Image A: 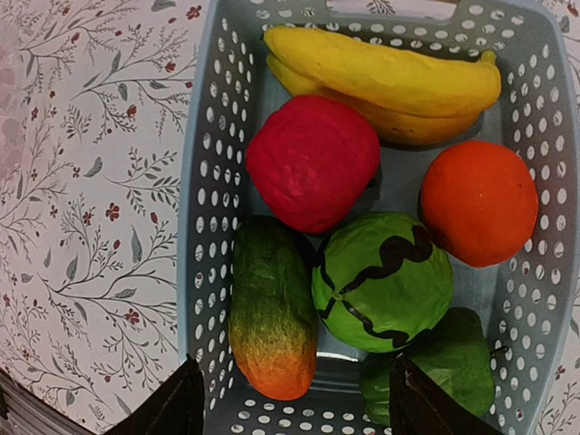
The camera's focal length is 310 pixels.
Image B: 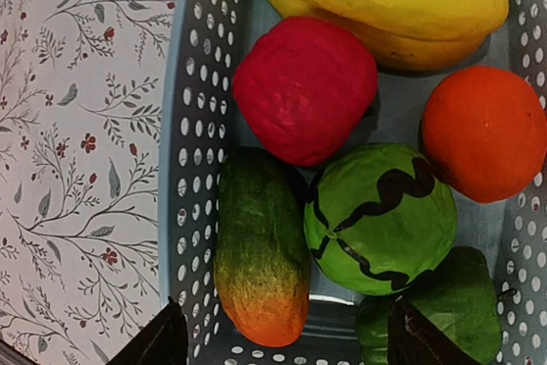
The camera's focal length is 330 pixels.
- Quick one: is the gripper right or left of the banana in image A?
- Left.
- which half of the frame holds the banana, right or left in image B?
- Right.
